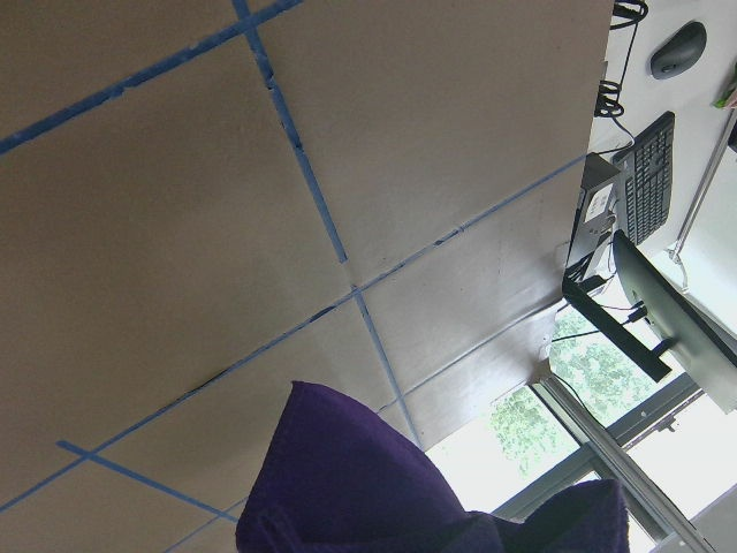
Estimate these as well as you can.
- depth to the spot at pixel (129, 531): 34.1 inches.
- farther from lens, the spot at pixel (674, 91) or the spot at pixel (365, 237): The spot at pixel (674, 91).
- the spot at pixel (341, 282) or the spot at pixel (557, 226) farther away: The spot at pixel (557, 226).
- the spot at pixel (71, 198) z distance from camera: 17.1 inches.
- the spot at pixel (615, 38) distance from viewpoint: 31.3 inches.
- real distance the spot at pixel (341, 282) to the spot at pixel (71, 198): 13.6 inches.
